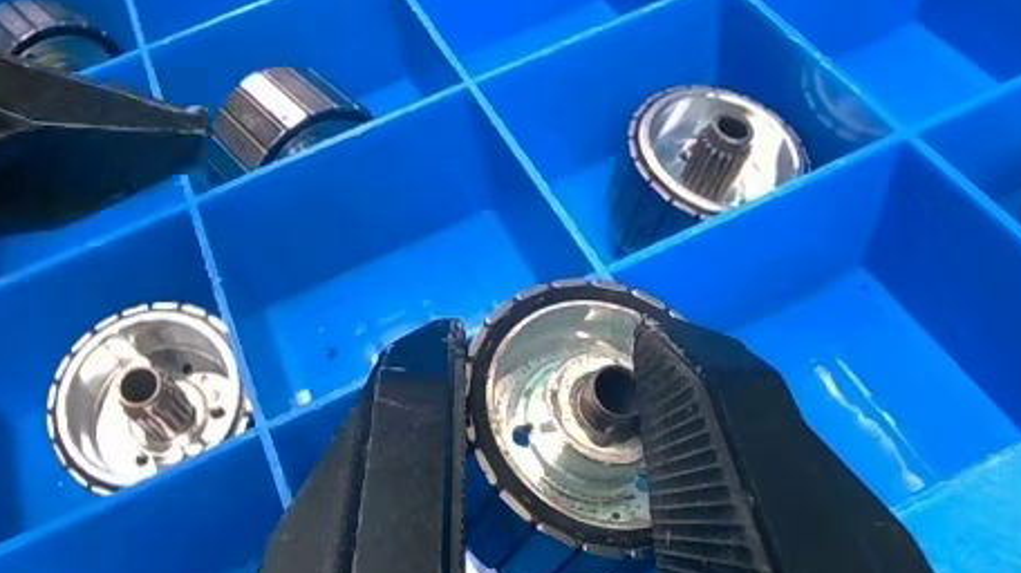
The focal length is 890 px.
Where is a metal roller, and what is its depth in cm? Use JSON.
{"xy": [148, 390], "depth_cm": 15.2}
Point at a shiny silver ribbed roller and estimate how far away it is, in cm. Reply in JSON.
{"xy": [283, 110], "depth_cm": 17.7}
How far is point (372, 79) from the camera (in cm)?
21.5
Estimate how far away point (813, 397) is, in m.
0.158
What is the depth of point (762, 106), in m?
0.177
